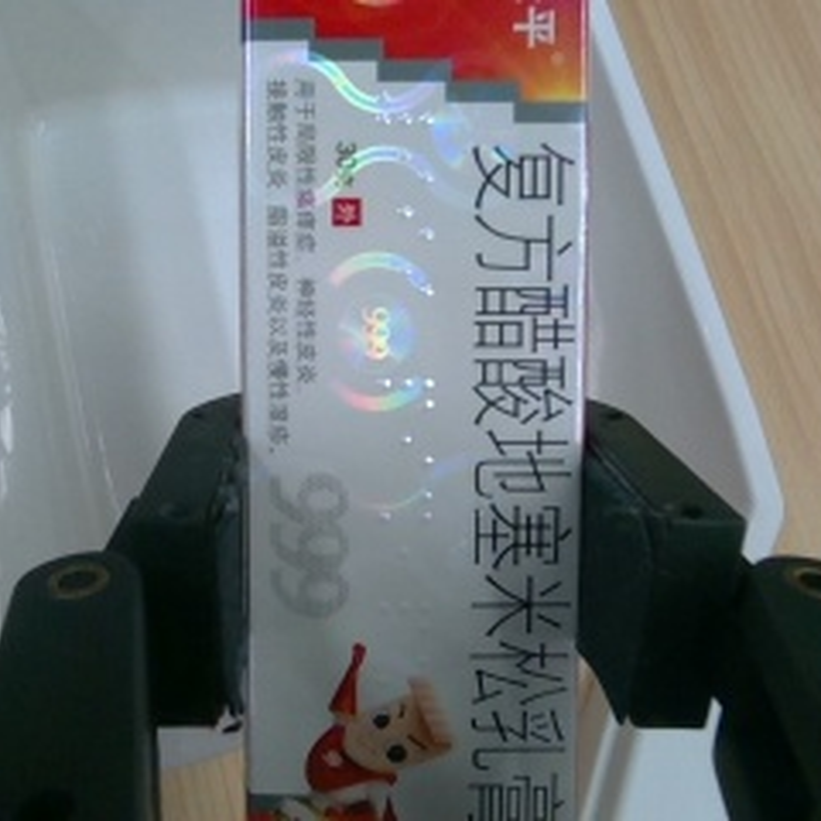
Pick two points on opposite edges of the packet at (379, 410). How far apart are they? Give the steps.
True size: about 3.9 cm
Edge pixels: (244, 410), (583, 410)
Size in the image = 583 - 244 = 339 px
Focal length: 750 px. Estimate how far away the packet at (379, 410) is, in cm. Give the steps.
Distance from the camera = focal length * true size / size in the image = 750 * 3.9 / 339 = 8.6 cm
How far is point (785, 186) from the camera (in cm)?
35.3
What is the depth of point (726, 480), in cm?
17.7
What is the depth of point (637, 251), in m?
0.197
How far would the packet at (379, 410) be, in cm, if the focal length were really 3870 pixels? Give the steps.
Distance from the camera = focal length * true size / size in the image = 3870 * 3.9 / 339 = 44.5 cm
